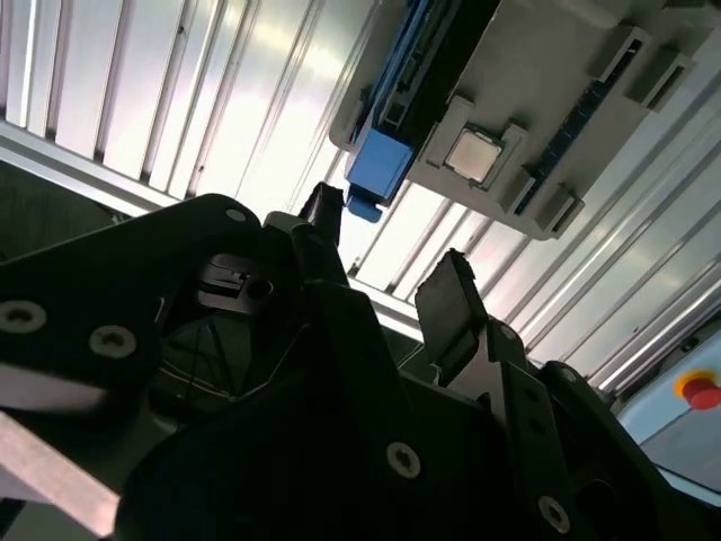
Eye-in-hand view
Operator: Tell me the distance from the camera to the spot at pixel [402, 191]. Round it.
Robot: about 38 cm
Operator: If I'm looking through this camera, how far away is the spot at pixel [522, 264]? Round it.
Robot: about 41 cm
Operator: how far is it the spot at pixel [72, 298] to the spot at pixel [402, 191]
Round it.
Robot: about 33 cm
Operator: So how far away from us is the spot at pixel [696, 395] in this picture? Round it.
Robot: about 40 cm
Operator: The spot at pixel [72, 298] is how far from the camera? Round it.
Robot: about 7 cm
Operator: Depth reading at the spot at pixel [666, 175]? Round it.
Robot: about 36 cm
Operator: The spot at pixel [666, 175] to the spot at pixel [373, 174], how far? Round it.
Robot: about 29 cm
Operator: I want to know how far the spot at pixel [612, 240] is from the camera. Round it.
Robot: about 39 cm
